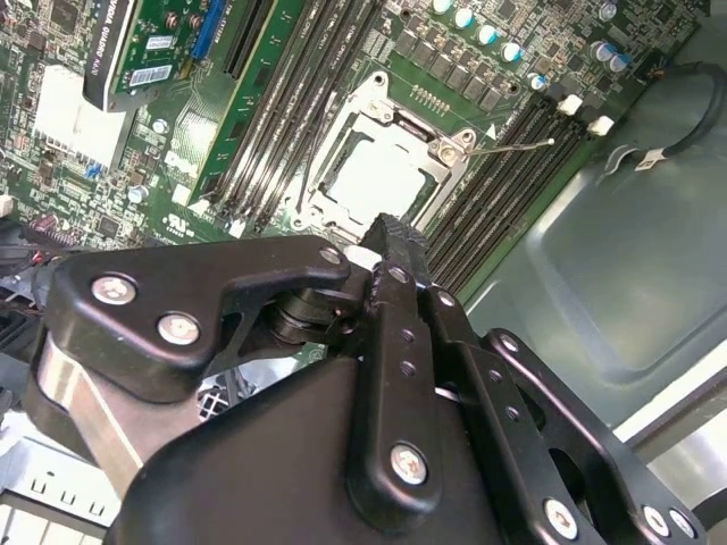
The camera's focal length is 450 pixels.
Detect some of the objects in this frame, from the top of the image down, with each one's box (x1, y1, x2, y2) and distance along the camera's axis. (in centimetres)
- green motherboard: [0, 0, 707, 299], 24.2 cm
- black cable: [630, 62, 727, 162], 17.6 cm

